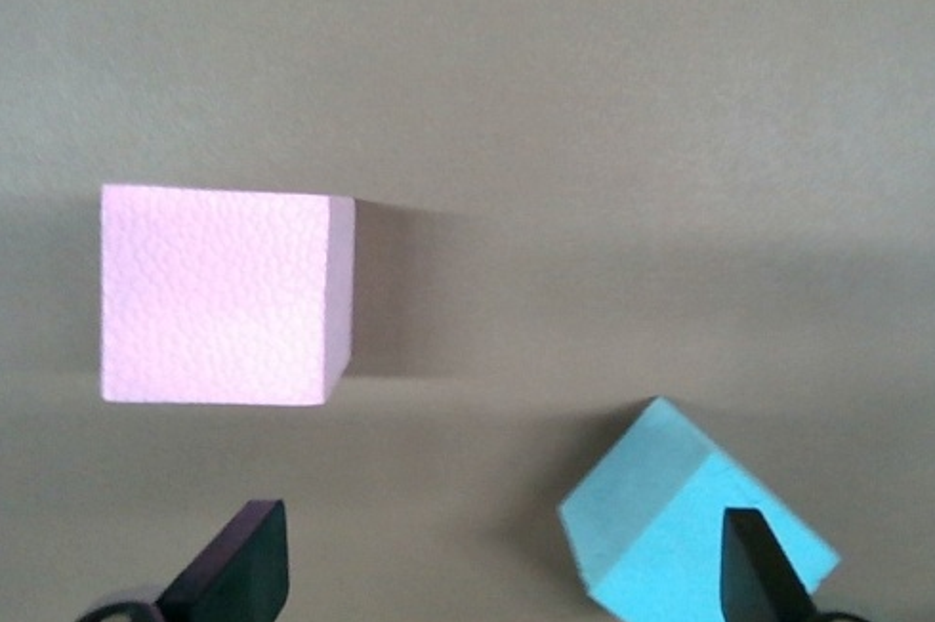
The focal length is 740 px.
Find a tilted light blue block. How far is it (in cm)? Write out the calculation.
Location: (670, 533)
Opposite edges: (621, 621), (750, 476)
Size in the image = √((750 - 621)² + (621 - 476)²) = 194 px
Real size ≈ 6.0 cm
Depth = focal length × real size / size in the image = 740 × 6.0 / 194 = 22.9 cm
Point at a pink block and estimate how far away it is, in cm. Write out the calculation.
Location: (222, 296)
Opposite edges: (222, 402), (228, 191)
Size in the image = √((228 - 222)² + (402 - 191)²) = 211 px
Real size ≈ 5.8 cm
Depth = focal length × real size / size in the image = 740 × 5.8 / 211 = 20.3 cm
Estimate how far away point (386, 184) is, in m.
0.26
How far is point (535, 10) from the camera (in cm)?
26.6
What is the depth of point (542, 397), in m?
0.28
